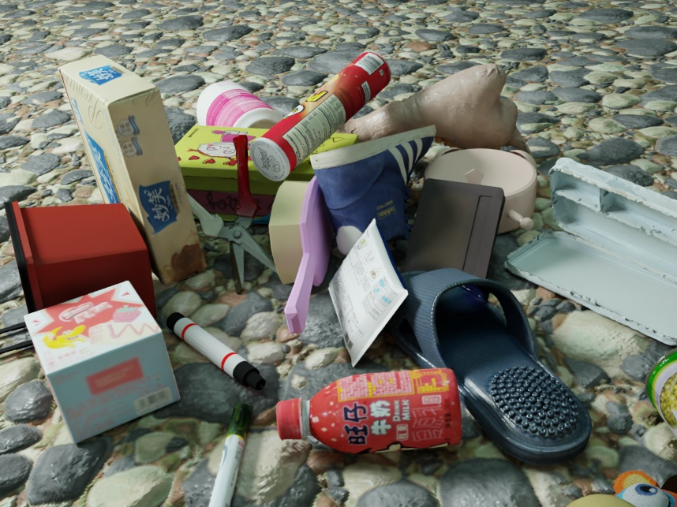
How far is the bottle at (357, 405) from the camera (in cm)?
55.5
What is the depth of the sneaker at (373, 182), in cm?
81.2
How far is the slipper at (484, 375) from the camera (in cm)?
61.6
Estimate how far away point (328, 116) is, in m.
0.813
